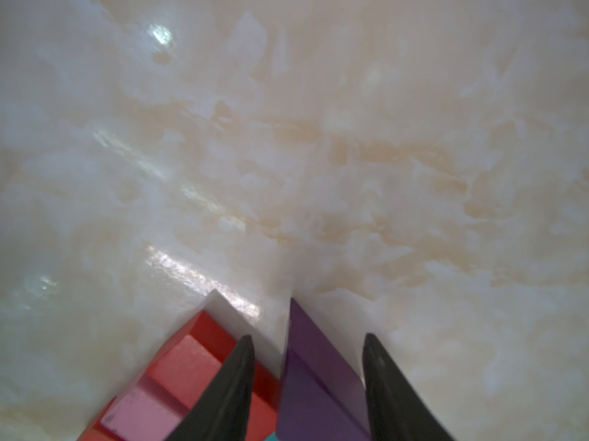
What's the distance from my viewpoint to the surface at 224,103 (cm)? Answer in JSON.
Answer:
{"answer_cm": 9.4}
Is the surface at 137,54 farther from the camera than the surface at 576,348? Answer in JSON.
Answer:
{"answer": false}
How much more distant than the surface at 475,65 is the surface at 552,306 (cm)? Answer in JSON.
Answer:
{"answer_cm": 2.6}
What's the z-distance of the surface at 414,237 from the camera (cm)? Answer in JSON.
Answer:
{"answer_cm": 10.6}
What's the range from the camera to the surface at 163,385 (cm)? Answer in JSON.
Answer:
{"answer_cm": 11.1}
